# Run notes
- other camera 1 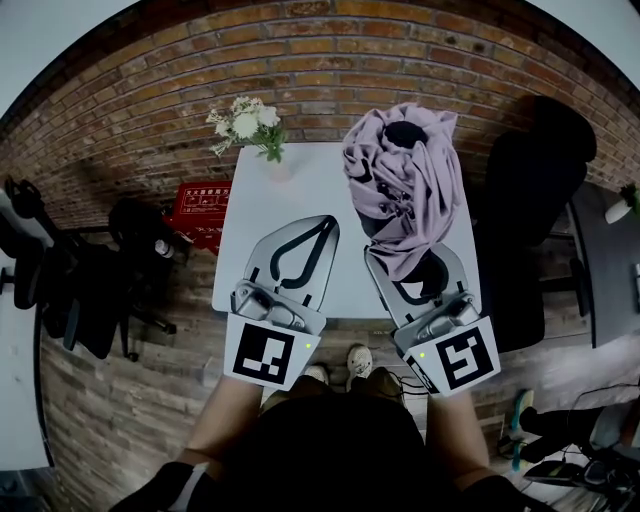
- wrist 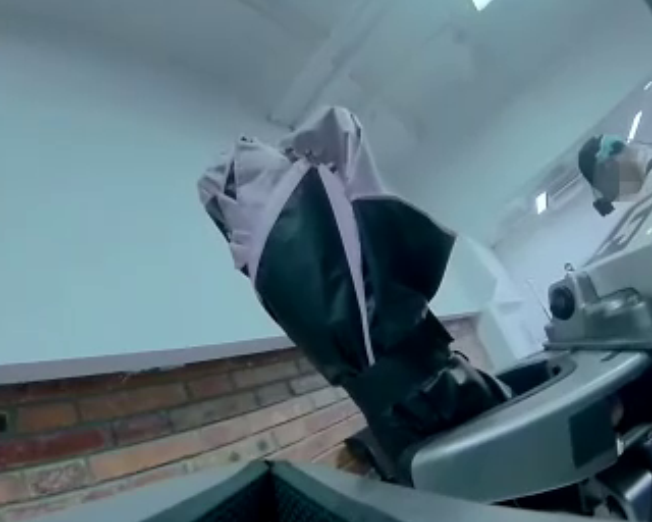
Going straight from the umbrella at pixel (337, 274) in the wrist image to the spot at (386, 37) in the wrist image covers 261 centimetres.
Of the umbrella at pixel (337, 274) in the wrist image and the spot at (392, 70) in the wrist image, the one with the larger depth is the spot at (392, 70) in the wrist image.
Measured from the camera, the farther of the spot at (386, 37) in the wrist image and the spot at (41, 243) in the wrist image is the spot at (386, 37) in the wrist image.
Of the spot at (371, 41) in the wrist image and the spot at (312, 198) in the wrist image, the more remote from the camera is the spot at (371, 41) in the wrist image.
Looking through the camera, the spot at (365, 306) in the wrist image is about 12 centimetres away.
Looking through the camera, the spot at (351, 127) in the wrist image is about 14 centimetres away.
